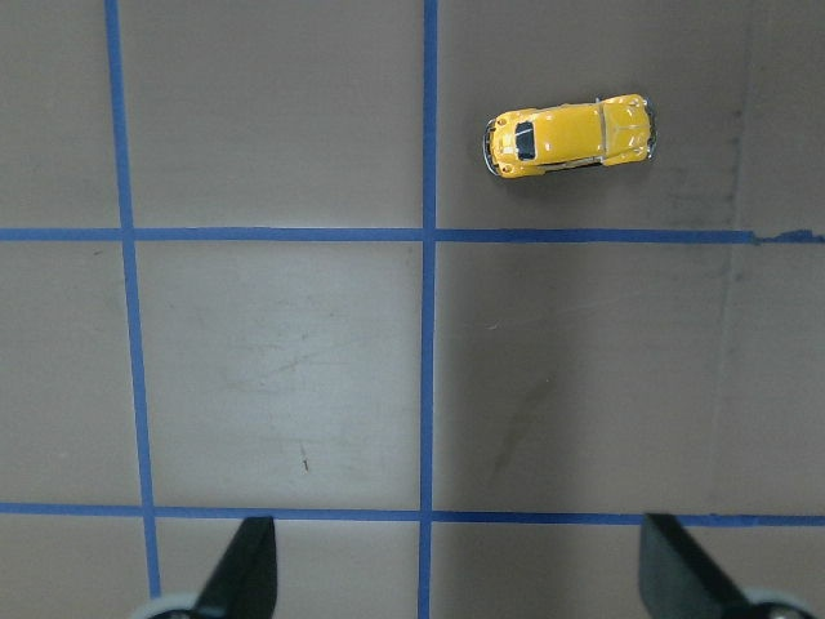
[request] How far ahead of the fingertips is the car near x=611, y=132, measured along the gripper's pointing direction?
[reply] 27.2 cm
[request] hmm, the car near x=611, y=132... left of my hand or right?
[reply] right
